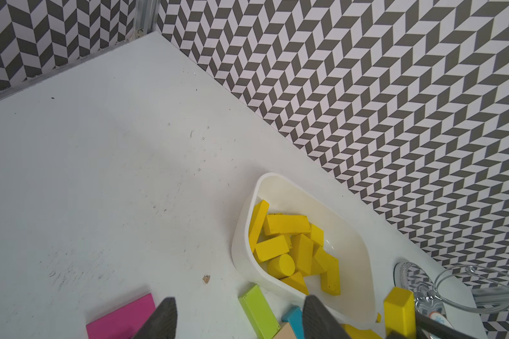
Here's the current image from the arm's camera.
Suppose the yellow block at <400, 313> doesn't move. Would the yellow cube at <329, 278> have to travel farther from the camera or closer to the camera to reach it?
closer
Which horizontal direction, as seen in the wrist camera image, should the yellow cube at <329, 278> be moved so it's aligned with the gripper?
left
For the gripper to line itself up with the yellow block at <400, 313>, does it need to move left or right?
right
Which vertical direction in the image takes the gripper away from the yellow block at <400, 313>, down or up?
up
